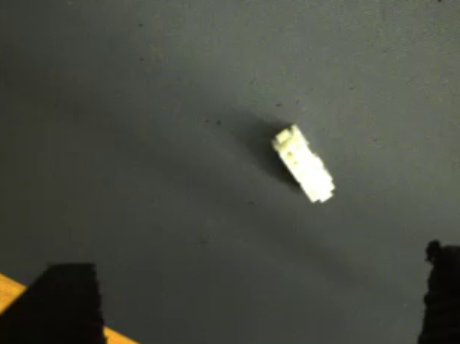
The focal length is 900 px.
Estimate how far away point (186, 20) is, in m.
0.271
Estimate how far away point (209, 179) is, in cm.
28.4
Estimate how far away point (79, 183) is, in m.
0.283
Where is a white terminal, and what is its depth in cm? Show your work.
Position in the image: (292, 146)
Endpoints: (281, 131), (328, 198)
Span in the image = sqrt((328 - 281)^2 + (198 - 131)^2) = 82 px
Real span ≈ 2.5 cm
Distance = focal length * real span / span in the image = 900 * 2.5 / 82 = 27.4 cm
